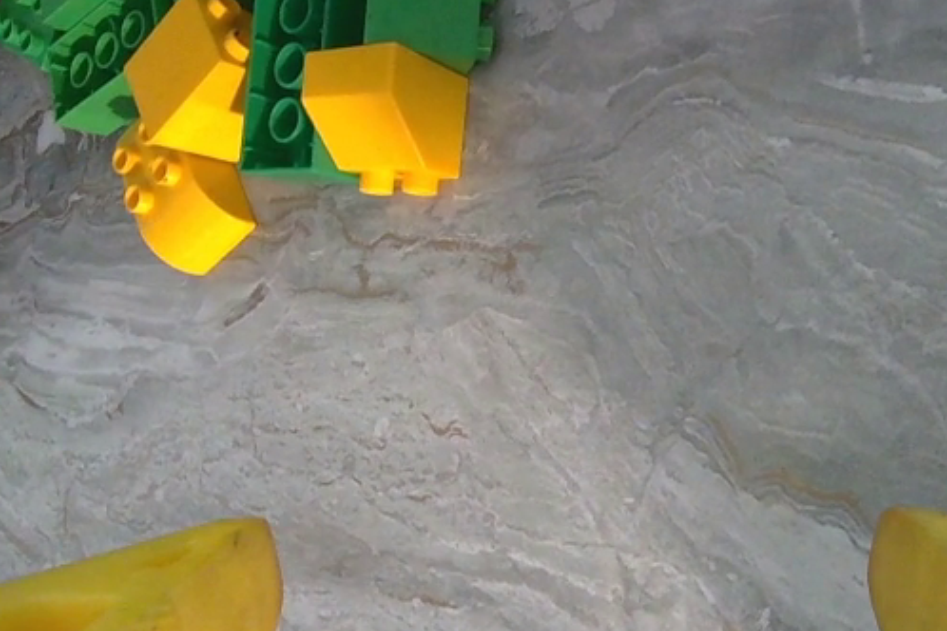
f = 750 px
[request] If the camera image were flipped horizontally, on which side of the yellow brick @ (187,73) would the yellow-orange lego @ (385,107) appear, left or right?
[reply] Left.
[request] To slide the yellow brick @ (187,73) until it touches the yellow-orange lego @ (385,107), which way, left or right, must the yellow brick @ (187,73) be pushed as seen in the image?
[reply] Right.
